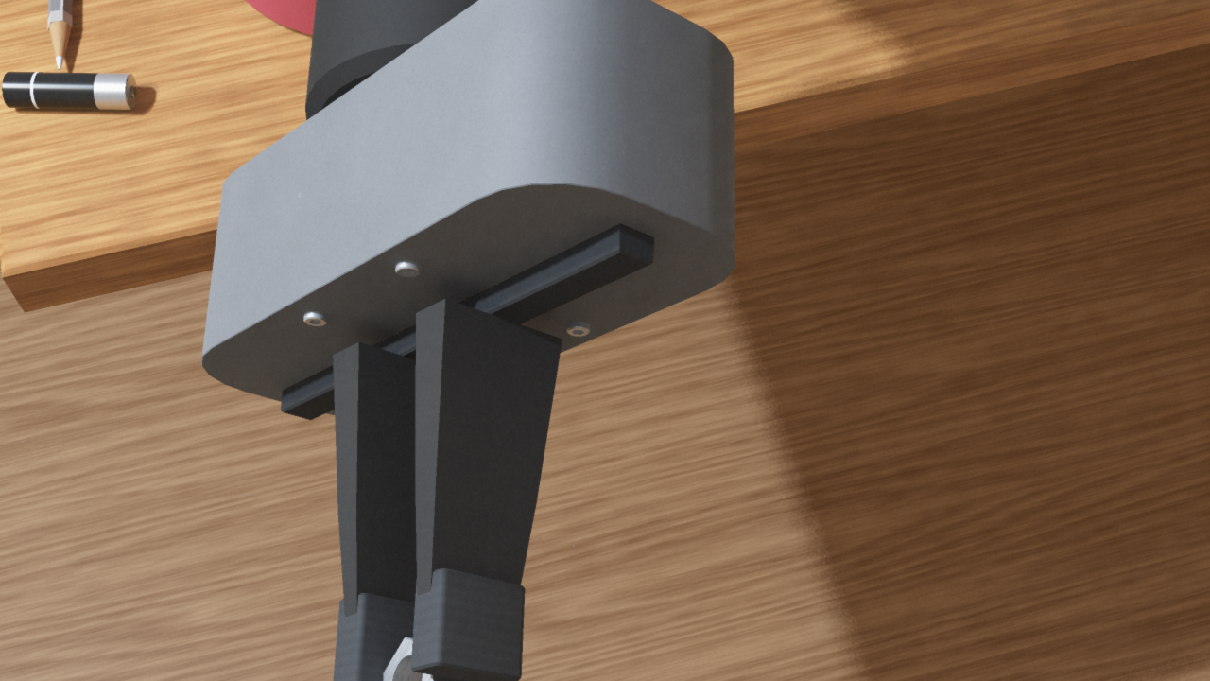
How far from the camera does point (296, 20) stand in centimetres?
67.8

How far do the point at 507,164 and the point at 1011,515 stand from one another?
1.27 metres

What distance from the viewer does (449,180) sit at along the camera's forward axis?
1.018 ft

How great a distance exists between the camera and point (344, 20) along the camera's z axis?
1.156 feet

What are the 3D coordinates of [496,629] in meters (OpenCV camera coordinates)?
(-0.020, 0.055, 0.316)

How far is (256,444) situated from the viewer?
155.8 centimetres

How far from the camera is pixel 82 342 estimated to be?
161.8 cm

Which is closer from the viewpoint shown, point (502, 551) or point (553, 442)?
point (502, 551)

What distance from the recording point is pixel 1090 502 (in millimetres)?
1505

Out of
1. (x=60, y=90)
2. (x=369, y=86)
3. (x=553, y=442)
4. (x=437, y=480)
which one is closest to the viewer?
(x=437, y=480)

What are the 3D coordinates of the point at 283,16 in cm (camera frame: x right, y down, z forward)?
(-13.1, -13.2, 68.1)

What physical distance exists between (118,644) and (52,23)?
2.944ft

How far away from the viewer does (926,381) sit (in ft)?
5.15

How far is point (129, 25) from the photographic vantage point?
2.276ft

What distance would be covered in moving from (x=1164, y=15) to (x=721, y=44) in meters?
0.41

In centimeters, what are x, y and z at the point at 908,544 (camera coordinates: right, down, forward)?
(27.1, 18.1, 149.0)

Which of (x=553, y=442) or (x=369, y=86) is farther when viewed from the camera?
(x=553, y=442)

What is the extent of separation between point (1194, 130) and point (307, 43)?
1.25 m

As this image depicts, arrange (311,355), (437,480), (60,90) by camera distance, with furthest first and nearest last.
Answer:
(60,90) → (311,355) → (437,480)

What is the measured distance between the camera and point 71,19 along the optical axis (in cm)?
68.9

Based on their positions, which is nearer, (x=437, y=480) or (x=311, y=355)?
(x=437, y=480)

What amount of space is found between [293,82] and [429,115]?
37.0 cm

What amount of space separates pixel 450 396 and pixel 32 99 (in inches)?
16.01
